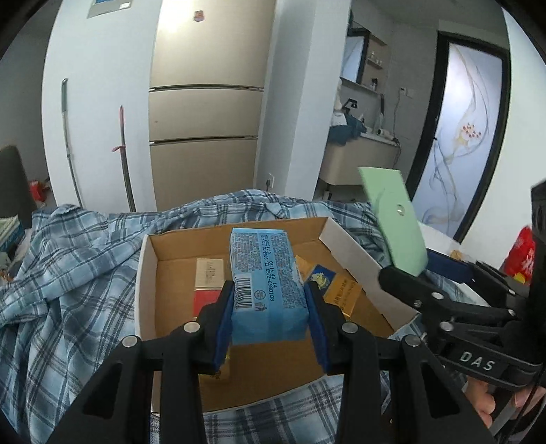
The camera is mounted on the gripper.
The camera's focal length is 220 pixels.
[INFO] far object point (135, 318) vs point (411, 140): point (411, 140)
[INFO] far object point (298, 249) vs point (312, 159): point (312, 159)
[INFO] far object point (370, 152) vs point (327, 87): point (370, 152)
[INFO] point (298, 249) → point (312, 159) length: 112.8cm
